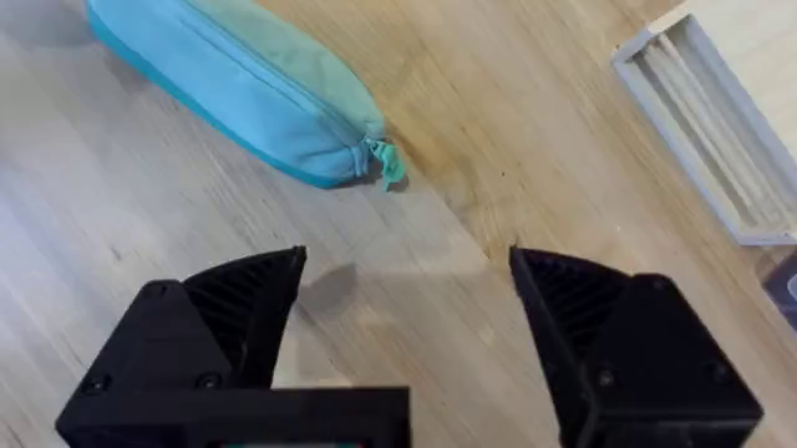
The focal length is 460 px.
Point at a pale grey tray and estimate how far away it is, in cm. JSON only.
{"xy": [716, 130], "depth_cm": 35.5}
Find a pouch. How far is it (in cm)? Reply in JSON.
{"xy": [250, 87], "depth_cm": 25.6}
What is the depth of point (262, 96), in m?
0.257
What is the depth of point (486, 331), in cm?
34.3
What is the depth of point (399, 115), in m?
0.351
